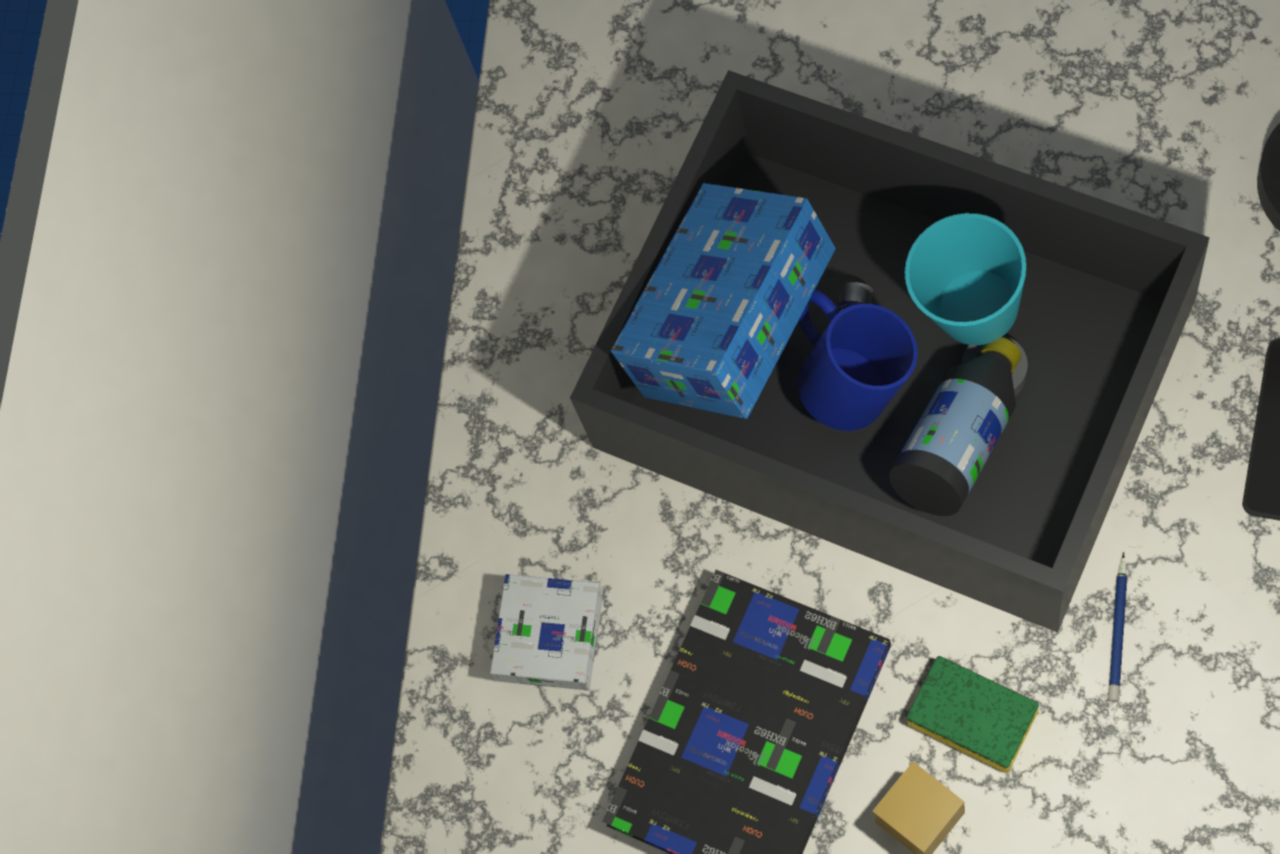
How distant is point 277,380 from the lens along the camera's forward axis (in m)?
1.880

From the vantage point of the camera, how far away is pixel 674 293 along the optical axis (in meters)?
1.823

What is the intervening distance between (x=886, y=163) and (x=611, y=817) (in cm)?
55.9

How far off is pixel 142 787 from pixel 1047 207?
80.6 cm

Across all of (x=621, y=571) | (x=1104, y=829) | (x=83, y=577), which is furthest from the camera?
(x=621, y=571)

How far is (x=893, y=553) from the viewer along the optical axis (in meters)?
1.835

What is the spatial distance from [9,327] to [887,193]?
0.817m

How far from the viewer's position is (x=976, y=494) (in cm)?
188.2

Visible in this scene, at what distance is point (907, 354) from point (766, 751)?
12.76 inches

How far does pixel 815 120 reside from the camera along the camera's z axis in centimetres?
188.6

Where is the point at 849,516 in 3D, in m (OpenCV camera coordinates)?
(0.157, 0.067, 1.792)

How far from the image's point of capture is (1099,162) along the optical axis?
196.5 cm

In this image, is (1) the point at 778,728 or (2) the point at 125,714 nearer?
(2) the point at 125,714

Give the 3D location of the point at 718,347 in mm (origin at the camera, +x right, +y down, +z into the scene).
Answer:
(58, -59, 1774)

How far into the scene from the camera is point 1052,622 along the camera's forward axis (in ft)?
5.966

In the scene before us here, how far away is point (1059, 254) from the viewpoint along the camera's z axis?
1.920 m

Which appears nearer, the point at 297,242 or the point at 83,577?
the point at 83,577
